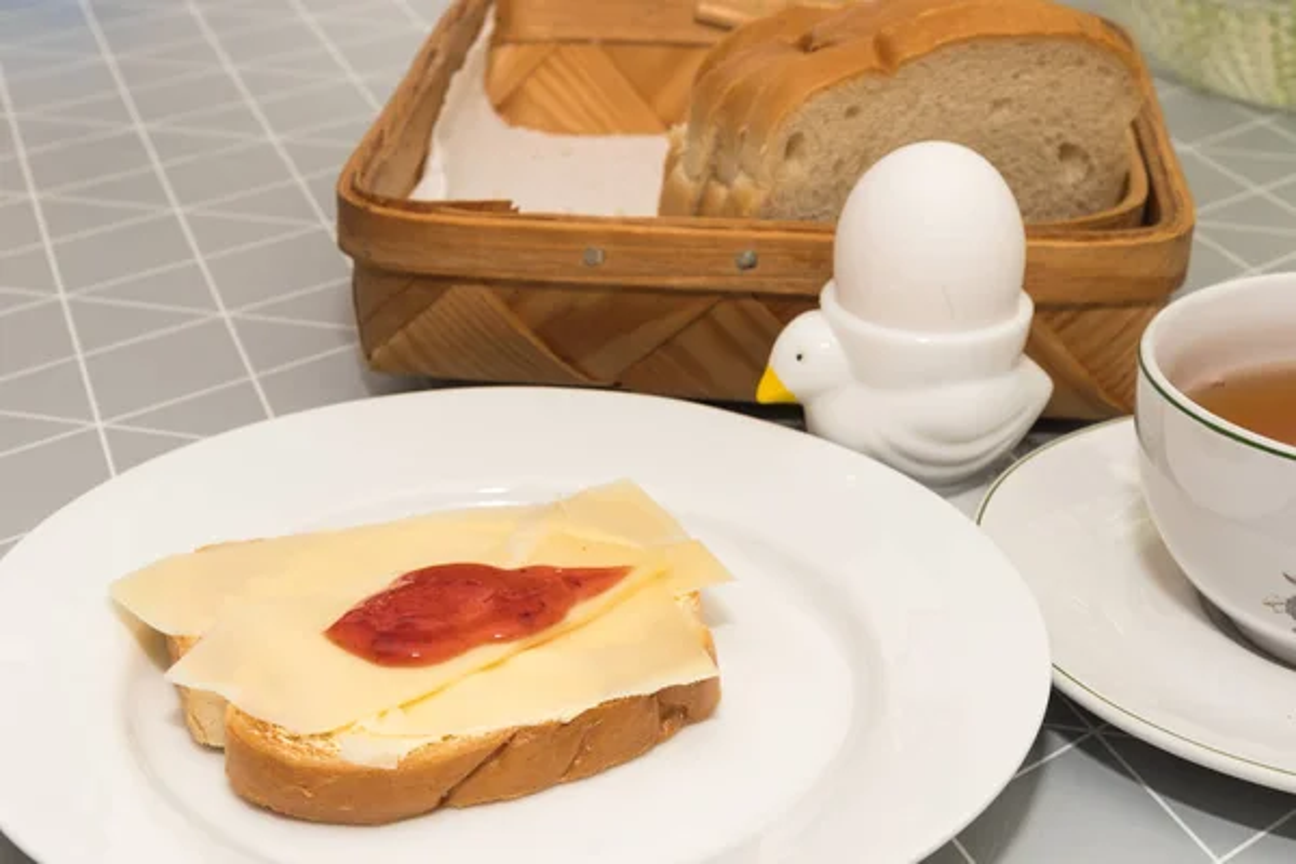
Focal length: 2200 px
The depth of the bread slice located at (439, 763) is 431 mm.
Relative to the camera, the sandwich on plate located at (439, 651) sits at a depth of 444 mm.
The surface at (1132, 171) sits 612 mm from the camera.
